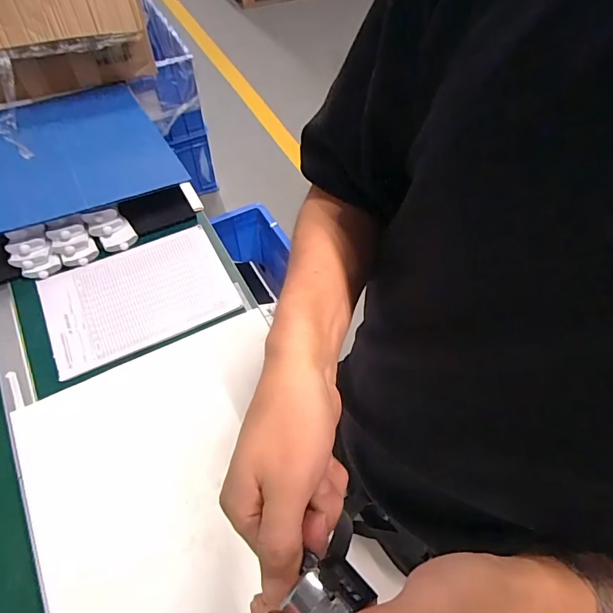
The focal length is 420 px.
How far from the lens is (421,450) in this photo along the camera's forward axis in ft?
1.017

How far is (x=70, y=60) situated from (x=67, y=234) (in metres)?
0.485

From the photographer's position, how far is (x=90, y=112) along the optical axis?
3.068 ft

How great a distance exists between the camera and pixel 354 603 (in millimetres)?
180

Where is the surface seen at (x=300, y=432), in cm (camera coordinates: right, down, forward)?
(-0.3, 6.6, 21.3)

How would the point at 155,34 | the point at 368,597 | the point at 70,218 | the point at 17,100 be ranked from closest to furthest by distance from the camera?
the point at 368,597 → the point at 70,218 → the point at 17,100 → the point at 155,34

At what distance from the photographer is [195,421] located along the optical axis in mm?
592

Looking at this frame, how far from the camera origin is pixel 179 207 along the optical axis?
79.6cm

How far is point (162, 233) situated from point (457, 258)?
1.986 feet

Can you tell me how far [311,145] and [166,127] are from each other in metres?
1.417

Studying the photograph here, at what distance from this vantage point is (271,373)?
238 millimetres

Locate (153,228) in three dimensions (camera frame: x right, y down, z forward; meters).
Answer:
(-0.276, -0.140, 0.775)

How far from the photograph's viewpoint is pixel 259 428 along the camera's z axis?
216 mm

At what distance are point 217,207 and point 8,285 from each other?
132.3cm

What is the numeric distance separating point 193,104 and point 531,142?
1.560 meters

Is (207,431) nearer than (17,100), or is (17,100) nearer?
(207,431)

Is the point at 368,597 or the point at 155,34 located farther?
the point at 155,34

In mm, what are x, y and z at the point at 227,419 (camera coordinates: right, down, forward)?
(-114, 164, 599)

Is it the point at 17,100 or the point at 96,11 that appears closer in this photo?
the point at 96,11

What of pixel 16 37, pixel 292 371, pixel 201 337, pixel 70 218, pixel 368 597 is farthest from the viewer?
pixel 16 37

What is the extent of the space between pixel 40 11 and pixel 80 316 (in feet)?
2.047

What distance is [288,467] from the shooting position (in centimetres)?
20.1

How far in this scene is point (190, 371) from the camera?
63.3 centimetres
